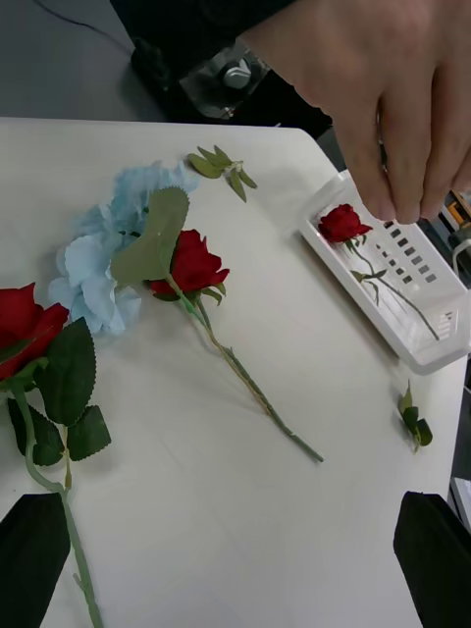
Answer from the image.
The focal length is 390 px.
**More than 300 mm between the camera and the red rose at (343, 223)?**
yep

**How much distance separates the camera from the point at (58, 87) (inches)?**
68.5 in

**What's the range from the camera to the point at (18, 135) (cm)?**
40.6 cm

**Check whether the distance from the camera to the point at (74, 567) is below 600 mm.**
yep

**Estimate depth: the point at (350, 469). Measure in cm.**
47.7 cm

